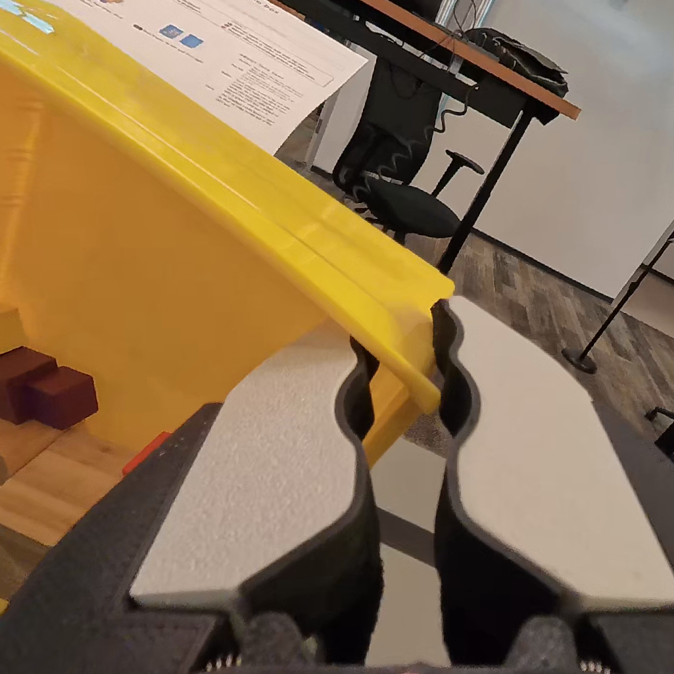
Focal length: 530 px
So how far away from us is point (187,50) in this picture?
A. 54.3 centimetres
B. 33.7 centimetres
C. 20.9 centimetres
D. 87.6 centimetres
A.
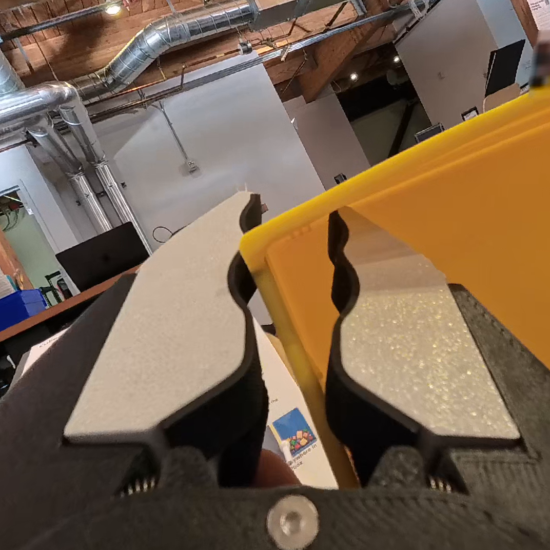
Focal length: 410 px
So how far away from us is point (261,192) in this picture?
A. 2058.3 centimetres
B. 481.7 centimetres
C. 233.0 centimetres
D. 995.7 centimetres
B.
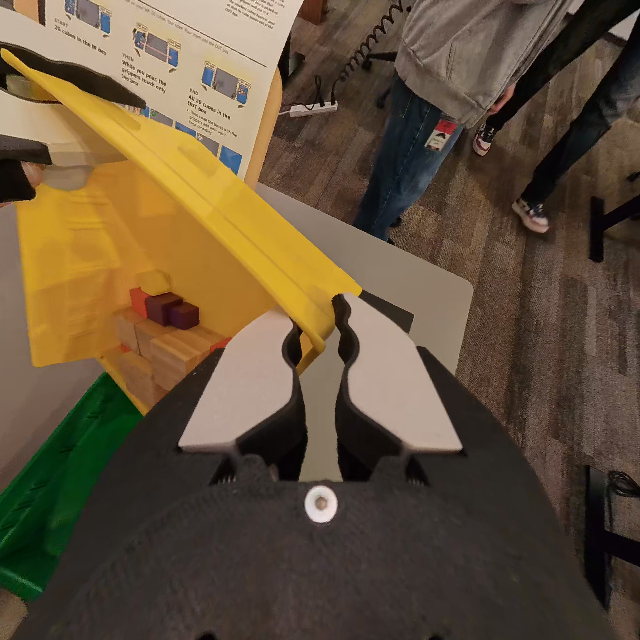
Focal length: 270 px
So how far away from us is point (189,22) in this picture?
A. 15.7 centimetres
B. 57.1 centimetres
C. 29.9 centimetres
C.
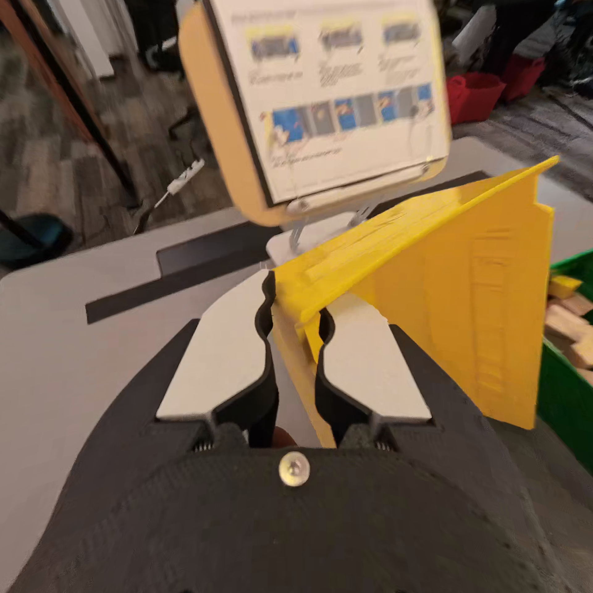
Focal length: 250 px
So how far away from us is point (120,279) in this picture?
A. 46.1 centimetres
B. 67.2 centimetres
A.
